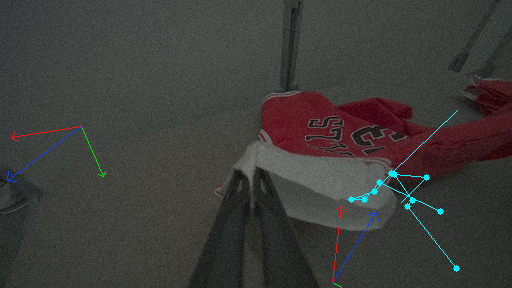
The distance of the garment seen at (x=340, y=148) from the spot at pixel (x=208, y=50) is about 46.3 cm.
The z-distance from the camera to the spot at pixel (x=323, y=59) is 72.9 cm.
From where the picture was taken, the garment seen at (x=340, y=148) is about 30.7 cm away.
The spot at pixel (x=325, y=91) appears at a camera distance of 48.0 cm.
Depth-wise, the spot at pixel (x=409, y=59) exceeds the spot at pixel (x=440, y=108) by 46.7 cm.
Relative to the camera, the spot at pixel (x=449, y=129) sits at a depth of 18.8 cm.
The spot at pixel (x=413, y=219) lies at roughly 24.2 cm from the camera.
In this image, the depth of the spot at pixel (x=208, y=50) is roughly 55.2 cm.
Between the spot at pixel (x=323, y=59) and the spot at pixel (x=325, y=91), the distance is 33.0 cm.
